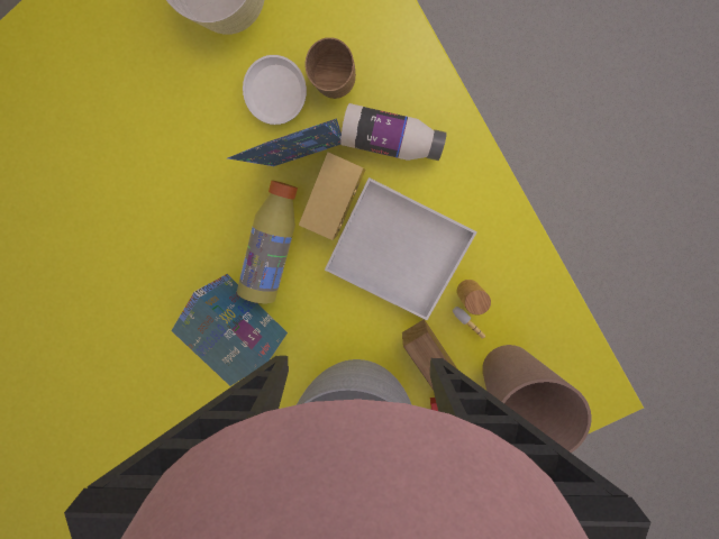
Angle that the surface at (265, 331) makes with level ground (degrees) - 90°
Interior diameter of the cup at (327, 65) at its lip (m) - 0.05 meters
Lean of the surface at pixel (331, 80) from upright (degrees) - 90°
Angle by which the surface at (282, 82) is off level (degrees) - 0°
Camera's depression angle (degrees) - 77°
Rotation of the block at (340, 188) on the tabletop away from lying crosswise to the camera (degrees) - 66°
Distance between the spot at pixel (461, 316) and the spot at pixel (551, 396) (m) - 0.13 meters
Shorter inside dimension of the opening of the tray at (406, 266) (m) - 0.11 meters
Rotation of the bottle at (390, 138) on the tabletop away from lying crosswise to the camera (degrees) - 13°
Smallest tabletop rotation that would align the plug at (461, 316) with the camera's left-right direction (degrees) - 44°
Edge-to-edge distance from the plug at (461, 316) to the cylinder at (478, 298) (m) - 0.01 meters
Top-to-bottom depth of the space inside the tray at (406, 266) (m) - 0.02 meters
